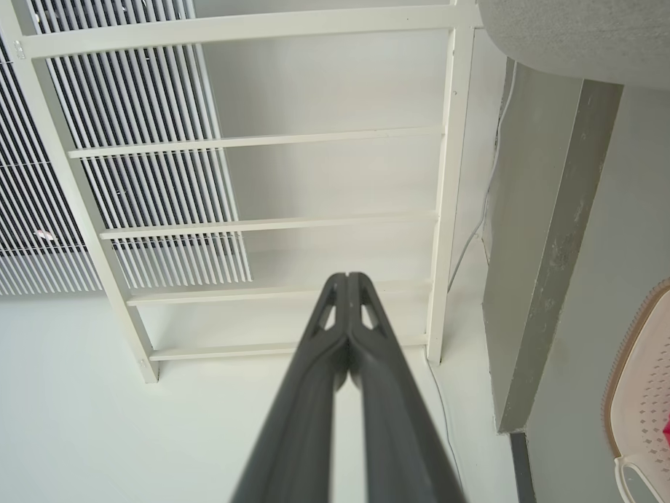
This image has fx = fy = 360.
Input: Of the spot at pixel (x=116, y=475) and the spot at pixel (x=17, y=87), is the latter farther from the camera?
Output: Nope
Input: In this image, which is closer: the spot at pixel (x=576, y=154) or the spot at pixel (x=326, y=205)? Use a full sentence.
Output: Out of the spot at pixel (x=576, y=154) and the spot at pixel (x=326, y=205), closest to the camera is the spot at pixel (x=576, y=154).
Input: Please report the distance between the lens and the spot at pixel (x=344, y=75). Use a full sentence.
Output: The distance from the camera to the spot at pixel (x=344, y=75) is 36.2 inches.
Input: How far from the camera would you say the spot at pixel (x=245, y=194) is? Use a full sentence.
Output: The camera is separated from the spot at pixel (x=245, y=194) by 41.6 inches.
Input: How far is the spot at pixel (x=116, y=475) from the spot at pixel (x=17, y=87)? Use a full sentence.
Output: Measured in 3D, the distance from the spot at pixel (x=116, y=475) to the spot at pixel (x=17, y=87) is 40.8 inches.
Input: What's the camera's distance to the spot at pixel (x=33, y=415)? Use a full sentence.
Output: The spot at pixel (x=33, y=415) lies at roughly 40.3 inches from the camera.
